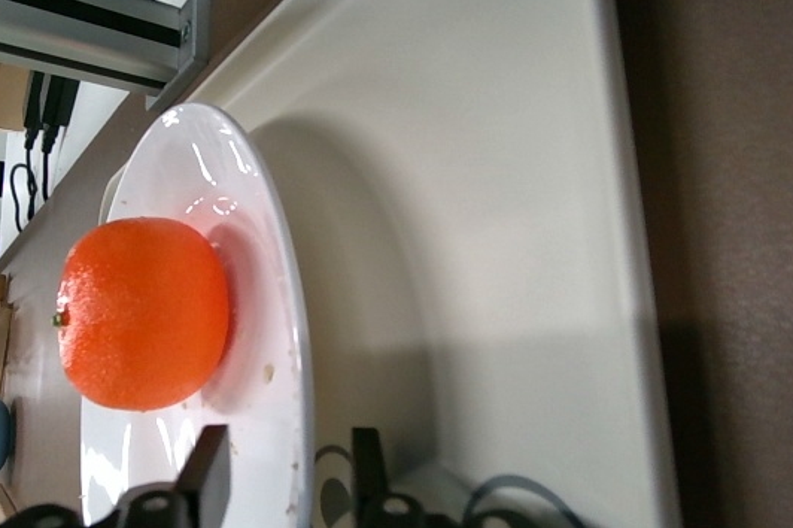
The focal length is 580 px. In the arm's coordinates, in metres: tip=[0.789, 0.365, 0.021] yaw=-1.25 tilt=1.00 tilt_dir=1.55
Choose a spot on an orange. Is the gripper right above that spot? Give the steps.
Orange: pixel (143, 313)
Where the gripper would land: (343, 454)
Gap right in the image ≈ -0.050 m
Gap up in the image ≈ 0.044 m
Image right, in the arm's axes = (cos(yaw), sin(yaw)) = (cos(-1.25), sin(-1.25)) = (0.315, -0.949)
Image up, in the arm's axes = (-sin(yaw), cos(yaw)) = (0.949, 0.315)
Move = gap right × image right + gap up × image up = -0.050 × (0.315, -0.949) + 0.044 × (0.949, 0.315) = (0.026, 0.061) m
New position = tip + move = (0.789, 0.365) + (0.026, 0.061) = (0.815, 0.426) m
Length of the move = √(0.026² + 0.061²) = 0.066 m
Lined up (within 0.02 m)? 0.066 ≥ 0.02, so no
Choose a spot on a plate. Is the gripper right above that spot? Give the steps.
Plate: pixel (245, 220)
Where the gripper would land: (343, 454)
Gap right in the image ≈ -0.041 m
Gap up in the image ≈ 0.079 m
Image right, in the arm's axes = (cos(yaw), sin(yaw)) = (cos(-1.25), sin(-1.25)) = (0.315, -0.949)
Image up, in the arm's axes = (-sin(yaw), cos(yaw)) = (0.949, 0.315)
Move = gap right × image right + gap up × image up = -0.041 × (0.315, -0.949) + 0.079 × (0.949, 0.315) = (0.062, 0.064) m
New position = tip + move = (0.789, 0.365) + (0.062, 0.064) = (0.851, 0.429) m
Length of the move = √(0.062² + 0.064²) = 0.089 m
Lined up (within 0.02 m)? 0.089 ≥ 0.02, so no
